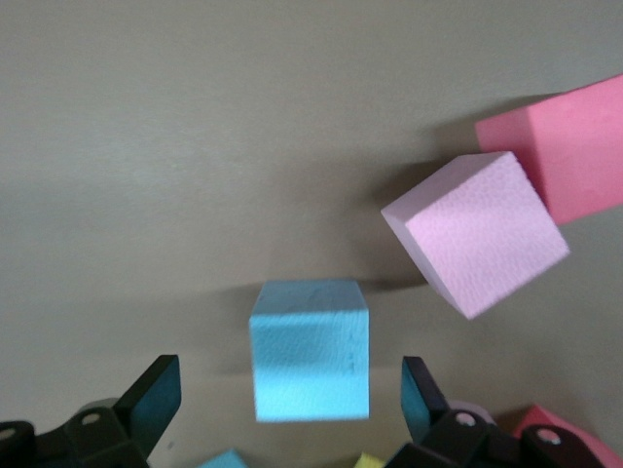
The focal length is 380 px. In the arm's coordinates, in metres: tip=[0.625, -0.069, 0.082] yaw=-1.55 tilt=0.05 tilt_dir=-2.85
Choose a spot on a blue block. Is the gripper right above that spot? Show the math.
Blue block: at (308, 326)
Going straight down, the gripper lands at: (292, 360)
Offset right in the image ≈ 0.008 m
Offset up in the image ≈ 0.018 m
Image right, in the arm's axes = (cos(yaw), sin(yaw)) = (cos(-1.55), sin(-1.55)) = (0.021, -1.000)
Image up, in the arm's axes = (-sin(yaw), cos(yaw)) = (1.000, 0.021)
Move = offset right · image right + offset up · image up = 0.008 · (0.021, -1.000) + 0.018 · (1.000, 0.021) = (0.018, -0.008) m
Goal = tip + move = (0.625, -0.069) + (0.018, -0.008) = (0.643, -0.077) m
Length of the move = √(0.018² + (-0.008)²) = 0.01970 m
Lined up (within 0.02 m)? 0.01970 < 0.02, so yes
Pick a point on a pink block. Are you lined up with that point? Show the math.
Pink block: at (566, 138)
Going straight down, the gripper lands at: (292, 360)
Offset right in the image ≈ 0.131 m
Offset up in the image ≈ 0.104 m
Image right, in the arm's axes = (cos(yaw), sin(yaw)) = (cos(-1.55), sin(-1.55)) = (0.021, -1.000)
Image up, in the arm's axes = (-sin(yaw), cos(yaw)) = (1.000, 0.021)
Move = offset right · image right + offset up · image up = 0.131 · (0.021, -1.000) + 0.104 · (1.000, 0.021) = (0.107, -0.129) m
Goal = tip + move = (0.625, -0.069) + (0.107, -0.129) = (0.732, -0.198) m
Length of the move = √(0.107² + (-0.129)²) = 0.168 m
Lined up (within 0.02 m)? 0.168 ≥ 0.02, so no
